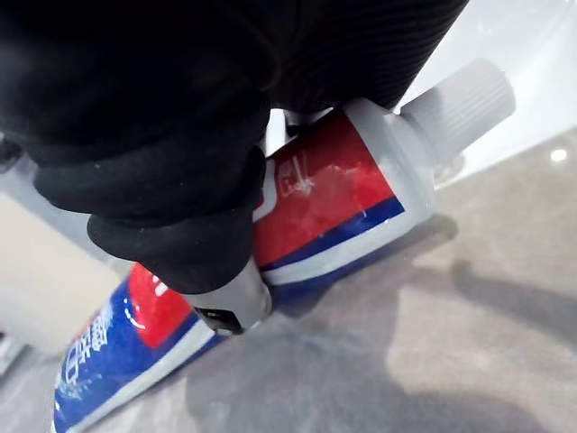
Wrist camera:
<question>Under 100 mm from the camera, the white cap seen at (461, 100)? Reply YES or NO.</question>
<answer>YES.</answer>
<question>Under 20 mm from the camera, the point at (567, 363)? Reply YES or NO.</question>
<answer>NO.</answer>
<question>Under 60 mm from the camera, the point at (407, 198)? Reply YES or NO.</question>
<answer>NO.</answer>
<question>Under 20 mm from the camera, the point at (46, 77)? Reply YES or NO.</question>
<answer>NO.</answer>
